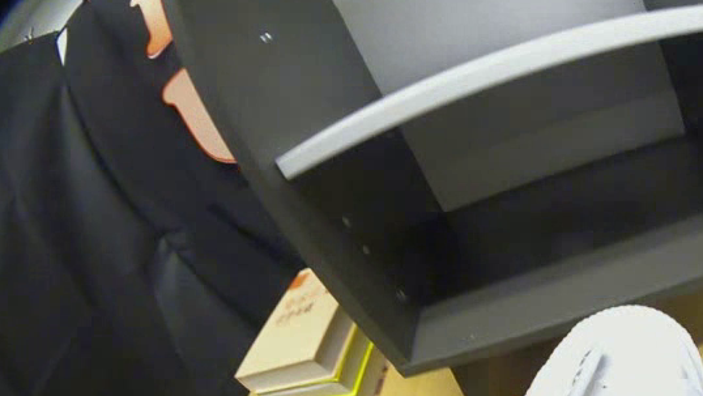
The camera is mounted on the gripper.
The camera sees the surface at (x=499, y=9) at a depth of 41.8 cm.
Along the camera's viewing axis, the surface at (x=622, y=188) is 35.0 cm out.
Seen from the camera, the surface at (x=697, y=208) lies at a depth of 25.8 cm.
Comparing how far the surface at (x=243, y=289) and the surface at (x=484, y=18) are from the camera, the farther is the surface at (x=243, y=289).
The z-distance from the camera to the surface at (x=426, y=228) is 43.7 cm.
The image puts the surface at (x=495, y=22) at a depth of 42.5 cm.
